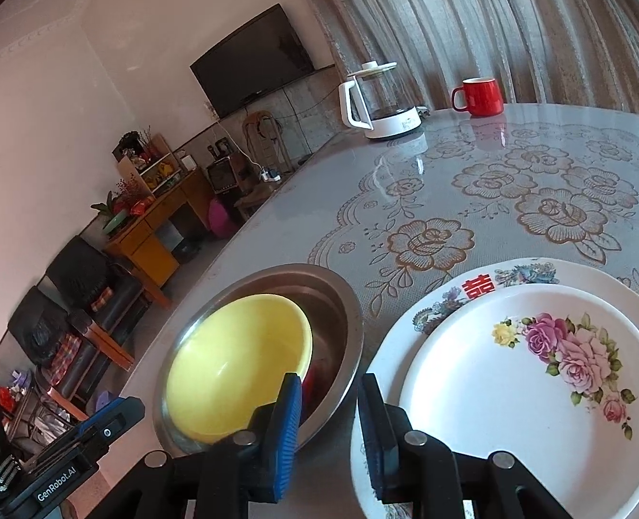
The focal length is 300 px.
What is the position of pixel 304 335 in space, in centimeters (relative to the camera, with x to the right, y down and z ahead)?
(-0.9, 4.5, 17.2)

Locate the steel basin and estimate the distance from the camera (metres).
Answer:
(336, 313), 0.197 metres

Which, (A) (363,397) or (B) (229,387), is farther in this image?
(B) (229,387)

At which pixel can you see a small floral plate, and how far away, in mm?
(527, 390), 122 mm

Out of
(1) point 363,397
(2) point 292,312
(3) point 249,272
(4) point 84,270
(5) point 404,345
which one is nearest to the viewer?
(1) point 363,397

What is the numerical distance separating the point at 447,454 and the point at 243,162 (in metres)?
2.623

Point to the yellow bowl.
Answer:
(239, 366)

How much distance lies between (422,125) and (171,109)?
2708 millimetres

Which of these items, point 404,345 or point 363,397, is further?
point 404,345

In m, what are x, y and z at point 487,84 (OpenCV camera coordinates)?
(0.355, -0.402, 0.484)

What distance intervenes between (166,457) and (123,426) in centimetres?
14.1

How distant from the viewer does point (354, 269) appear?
0.295 meters

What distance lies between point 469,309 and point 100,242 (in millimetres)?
3036

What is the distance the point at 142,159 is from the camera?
2.568 m

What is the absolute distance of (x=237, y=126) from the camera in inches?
89.04

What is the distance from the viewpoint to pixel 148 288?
2.290 m

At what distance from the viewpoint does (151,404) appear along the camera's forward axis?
265 millimetres

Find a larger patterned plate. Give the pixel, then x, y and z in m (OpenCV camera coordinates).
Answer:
[518, 276], at (0.128, 0.006, 0.159)

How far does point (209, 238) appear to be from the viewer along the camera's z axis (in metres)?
2.927

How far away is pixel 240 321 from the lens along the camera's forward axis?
21.5 centimetres

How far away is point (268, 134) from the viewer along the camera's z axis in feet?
7.124
